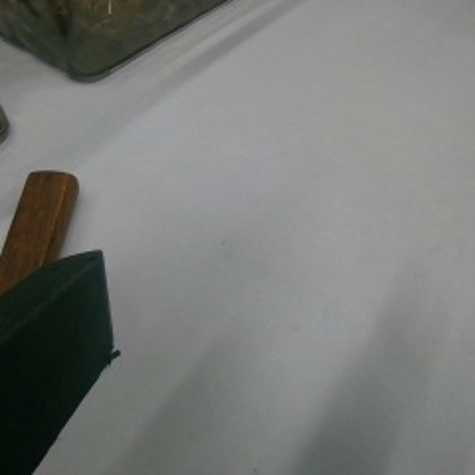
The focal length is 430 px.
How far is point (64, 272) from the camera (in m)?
0.08
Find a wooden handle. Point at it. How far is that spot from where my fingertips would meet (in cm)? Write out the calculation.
Where the fingertips would meet: at (311, 265), depth ~ 11.4 cm
Wooden handle: at (38, 232), depth ~ 13.3 cm
Ahead = object depth - fingertip depth = 13.3 - 11.4 = 1.9 cm
Right of the fingertips ~ -8.3 cm
Down from the fingertips ~ -0.9 cm
Distance = sqrt(ahead**2 + right**2 + down**2) = sqrt(1.9**2 + (-8.3)**2 + (-0.9)**2) = 8.6 cm
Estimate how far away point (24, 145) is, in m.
0.17
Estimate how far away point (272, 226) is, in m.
0.16
